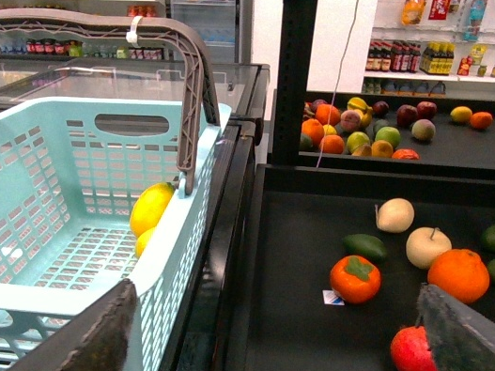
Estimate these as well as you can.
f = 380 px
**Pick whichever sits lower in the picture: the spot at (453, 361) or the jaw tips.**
The spot at (453, 361) is lower in the picture.

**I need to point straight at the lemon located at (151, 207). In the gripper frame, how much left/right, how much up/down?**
Move the gripper 129 millimeters to the left and 169 millimeters down.

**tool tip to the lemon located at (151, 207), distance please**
Something like 417 millimeters.

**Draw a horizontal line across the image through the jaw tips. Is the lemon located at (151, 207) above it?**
Yes.

